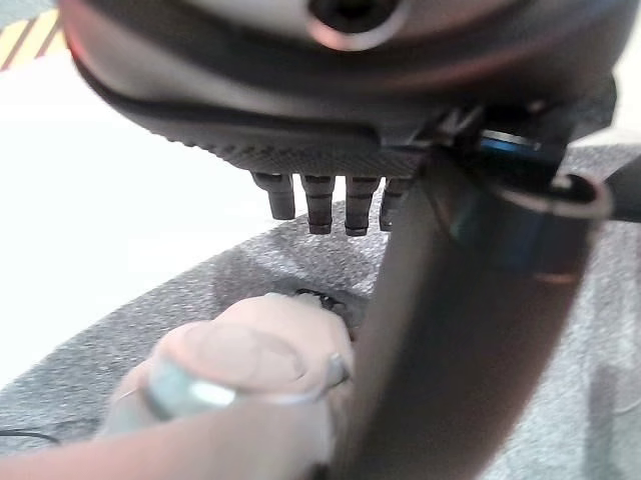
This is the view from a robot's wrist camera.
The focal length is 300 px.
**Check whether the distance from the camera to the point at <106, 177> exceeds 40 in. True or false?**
False

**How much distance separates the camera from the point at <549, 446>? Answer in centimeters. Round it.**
51 cm from the camera.

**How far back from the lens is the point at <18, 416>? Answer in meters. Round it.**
0.43 m.

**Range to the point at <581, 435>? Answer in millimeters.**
Roughly 514 mm.

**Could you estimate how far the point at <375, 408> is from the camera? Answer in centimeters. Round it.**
It's roughly 8 cm from the lens.

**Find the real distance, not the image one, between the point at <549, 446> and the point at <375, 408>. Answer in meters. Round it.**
It comes to 0.62 m.

